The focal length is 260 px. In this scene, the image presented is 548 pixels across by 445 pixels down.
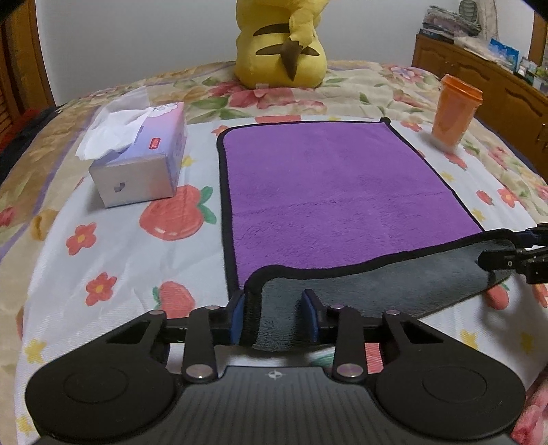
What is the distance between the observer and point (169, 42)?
1070 millimetres

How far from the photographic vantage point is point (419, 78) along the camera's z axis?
75.9 centimetres

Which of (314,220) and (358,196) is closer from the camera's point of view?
(314,220)

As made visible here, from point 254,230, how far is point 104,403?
19.1 cm

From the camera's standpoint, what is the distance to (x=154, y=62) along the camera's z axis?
1143 millimetres

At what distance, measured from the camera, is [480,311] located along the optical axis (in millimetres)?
174

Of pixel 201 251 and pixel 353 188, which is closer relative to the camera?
pixel 201 251

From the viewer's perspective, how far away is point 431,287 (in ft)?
0.569

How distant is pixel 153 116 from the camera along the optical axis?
0.264 m

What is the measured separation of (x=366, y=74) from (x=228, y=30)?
977 millimetres

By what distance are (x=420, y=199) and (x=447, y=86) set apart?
0.768 feet

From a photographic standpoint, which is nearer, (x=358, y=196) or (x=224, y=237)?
(x=224, y=237)

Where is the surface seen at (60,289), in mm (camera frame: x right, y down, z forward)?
(-204, 49, 171)

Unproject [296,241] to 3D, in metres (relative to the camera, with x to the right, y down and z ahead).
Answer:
(0.016, 0.003, 0.218)

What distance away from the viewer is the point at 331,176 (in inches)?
11.06

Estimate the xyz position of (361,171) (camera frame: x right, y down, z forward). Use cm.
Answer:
(10.2, -8.0, 29.3)

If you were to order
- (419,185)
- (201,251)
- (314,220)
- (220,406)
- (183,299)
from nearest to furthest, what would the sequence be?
1. (220,406)
2. (183,299)
3. (201,251)
4. (314,220)
5. (419,185)

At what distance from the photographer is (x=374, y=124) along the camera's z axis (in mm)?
396

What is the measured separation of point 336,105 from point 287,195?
0.367 m

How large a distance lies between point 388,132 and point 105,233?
1.432ft

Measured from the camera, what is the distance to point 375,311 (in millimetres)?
159

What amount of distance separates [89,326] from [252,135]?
30.9 centimetres

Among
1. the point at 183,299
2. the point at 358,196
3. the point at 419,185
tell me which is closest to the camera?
the point at 183,299
